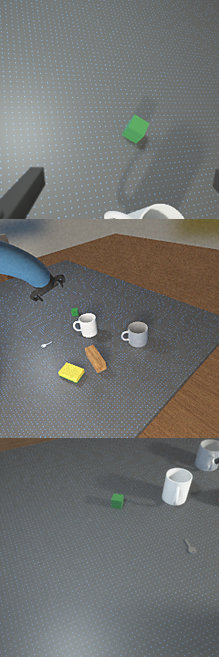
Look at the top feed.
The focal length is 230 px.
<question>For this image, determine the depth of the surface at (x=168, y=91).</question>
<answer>roughly 58.5 centimetres</answer>
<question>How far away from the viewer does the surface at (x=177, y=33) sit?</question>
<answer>roughly 73.5 centimetres</answer>
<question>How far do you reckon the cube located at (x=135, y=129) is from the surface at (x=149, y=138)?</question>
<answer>roughly 6.2 centimetres</answer>
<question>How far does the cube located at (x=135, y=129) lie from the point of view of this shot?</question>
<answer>roughly 44.1 centimetres</answer>
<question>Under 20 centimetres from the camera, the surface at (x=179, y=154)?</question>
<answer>no</answer>
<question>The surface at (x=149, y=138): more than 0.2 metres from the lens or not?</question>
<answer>yes</answer>
